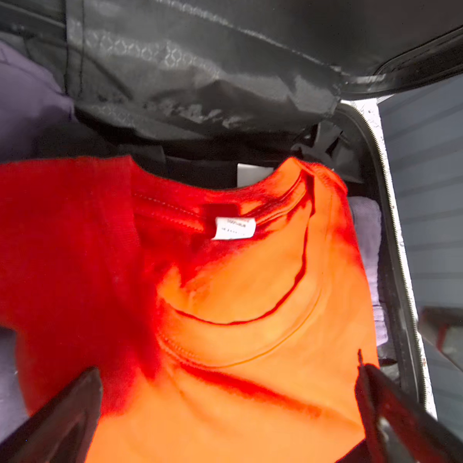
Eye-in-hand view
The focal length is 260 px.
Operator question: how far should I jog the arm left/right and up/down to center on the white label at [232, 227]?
0.4 cm right, 1.8 cm up.

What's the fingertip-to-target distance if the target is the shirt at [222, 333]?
Approx. 5.4 cm.

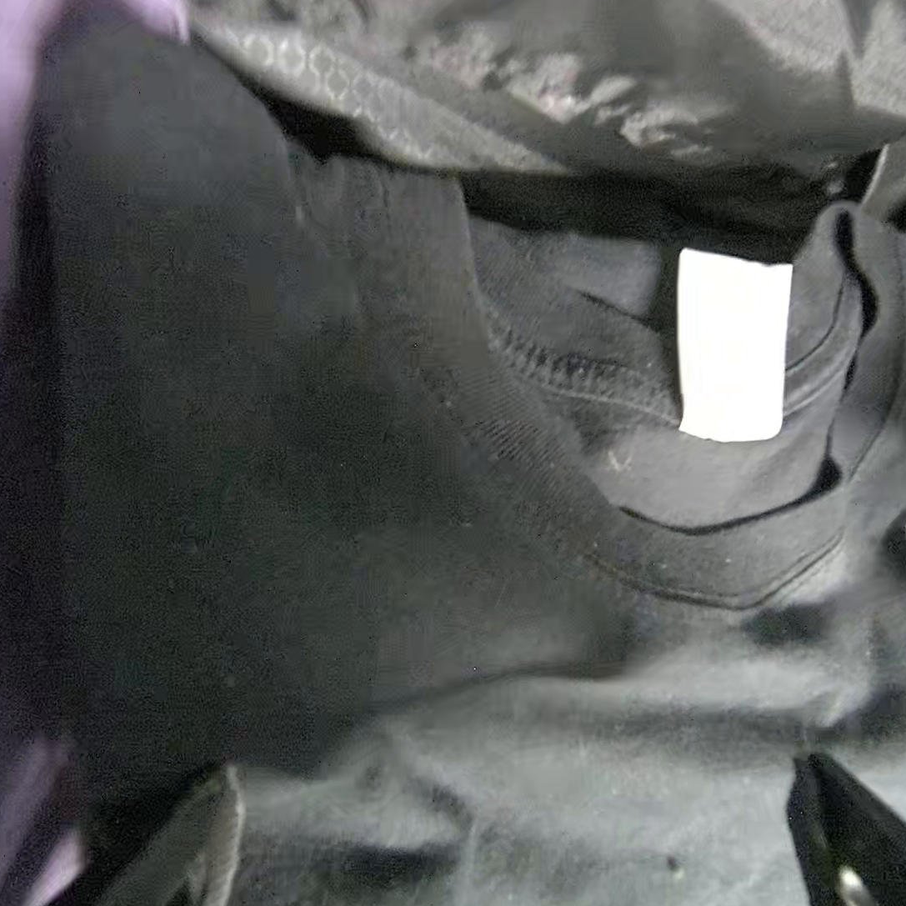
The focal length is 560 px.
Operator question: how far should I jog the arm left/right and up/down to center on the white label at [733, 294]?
6.1 cm right, 5.9 cm up.

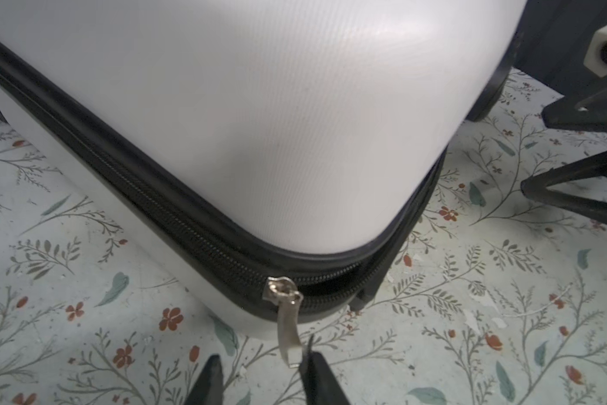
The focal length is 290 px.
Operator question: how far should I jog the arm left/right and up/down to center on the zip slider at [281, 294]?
0.8 cm right, 0.8 cm up.

